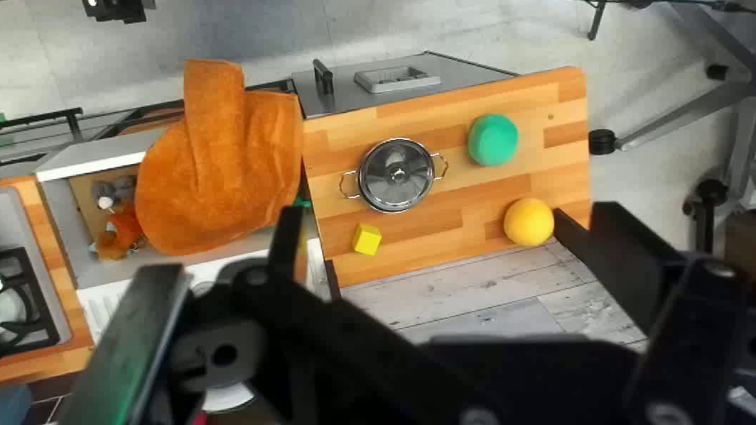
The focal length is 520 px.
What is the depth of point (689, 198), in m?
1.59
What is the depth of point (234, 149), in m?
0.64
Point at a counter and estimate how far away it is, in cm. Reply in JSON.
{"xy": [551, 180], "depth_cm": 74.0}
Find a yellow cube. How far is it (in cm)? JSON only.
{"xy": [366, 240], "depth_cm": 70.4}
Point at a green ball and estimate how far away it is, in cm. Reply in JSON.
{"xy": [493, 140], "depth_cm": 68.3}
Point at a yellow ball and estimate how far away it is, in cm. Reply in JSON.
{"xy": [528, 222], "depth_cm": 72.2}
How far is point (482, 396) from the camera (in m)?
0.07
